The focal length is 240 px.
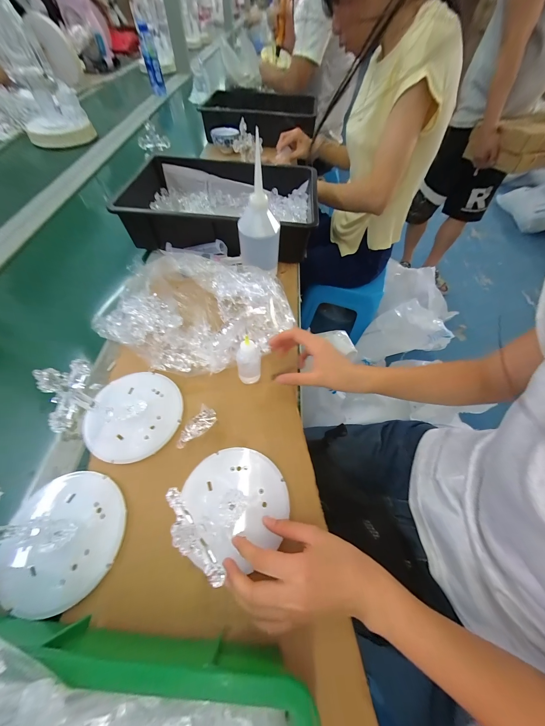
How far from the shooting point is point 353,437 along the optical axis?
0.446 metres

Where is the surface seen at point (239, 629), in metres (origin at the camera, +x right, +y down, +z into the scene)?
(-0.033, 0.265, 0.238)

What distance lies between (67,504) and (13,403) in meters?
0.734

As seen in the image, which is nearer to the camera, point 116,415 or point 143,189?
point 116,415

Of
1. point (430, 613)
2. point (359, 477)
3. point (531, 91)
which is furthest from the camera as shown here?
point (531, 91)

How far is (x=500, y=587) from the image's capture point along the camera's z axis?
269mm

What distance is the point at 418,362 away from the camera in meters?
1.181

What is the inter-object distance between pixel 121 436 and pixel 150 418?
0.133 ft

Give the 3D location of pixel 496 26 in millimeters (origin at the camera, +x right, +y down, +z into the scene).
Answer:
(759, -1141, 809)

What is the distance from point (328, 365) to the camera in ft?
1.072

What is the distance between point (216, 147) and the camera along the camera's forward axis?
2.677 feet

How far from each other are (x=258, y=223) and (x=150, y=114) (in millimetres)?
1453

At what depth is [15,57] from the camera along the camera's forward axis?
0.773 meters

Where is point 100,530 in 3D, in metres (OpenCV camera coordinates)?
(-0.194, 0.189, 0.270)

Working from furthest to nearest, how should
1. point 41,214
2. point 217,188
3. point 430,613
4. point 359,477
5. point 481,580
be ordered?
point 41,214 → point 217,188 → point 359,477 → point 481,580 → point 430,613

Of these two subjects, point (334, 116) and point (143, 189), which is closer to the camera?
point (143, 189)

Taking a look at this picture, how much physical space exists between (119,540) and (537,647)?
465mm

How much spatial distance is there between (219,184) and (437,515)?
81.7 centimetres

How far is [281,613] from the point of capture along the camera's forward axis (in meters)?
0.205

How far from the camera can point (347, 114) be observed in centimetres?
119.1

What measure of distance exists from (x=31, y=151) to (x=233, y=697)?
4.892ft

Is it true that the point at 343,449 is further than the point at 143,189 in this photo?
No

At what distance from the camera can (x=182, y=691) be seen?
16.0 centimetres
